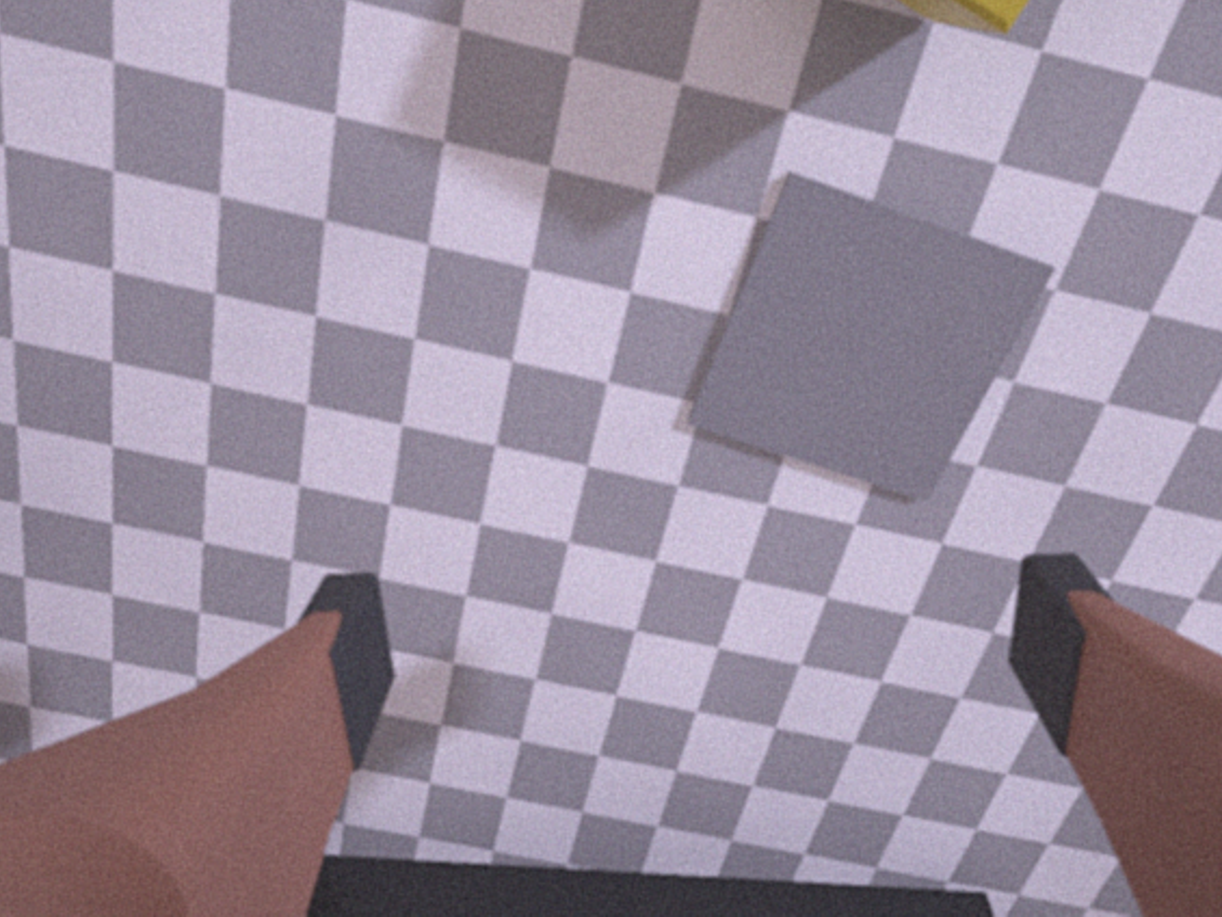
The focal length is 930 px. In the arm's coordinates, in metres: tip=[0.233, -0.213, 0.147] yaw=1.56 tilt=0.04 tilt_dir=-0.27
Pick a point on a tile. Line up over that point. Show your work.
Tile: pixel (864, 338)
Where the gripper would land: (686, 419)
Offset right in the picture ≈ 0.033 m
Offset up in the picture ≈ 0.016 m
Picture right, in the arm's axes = (cos(yaw), sin(yaw)) = (cos(1.56), sin(1.56)) = (0.011, 1.000)
Picture up, in the arm's axes = (-sin(yaw), cos(yaw)) = (-1.000, 0.011)
Move = offset right × picture right + offset up × picture up = 0.033 × (0.011, 1.000) + 0.016 × (-1.000, 0.011) = (-0.016, 0.033) m
New position = tip + move = (0.233, -0.213) + (-0.016, 0.033) = (0.217, -0.180) m
Length of the move = √((-0.016)² + 0.033²) = 0.037 m
Already lined up (within 0.02 m)? 0.037 ≥ 0.02, so no
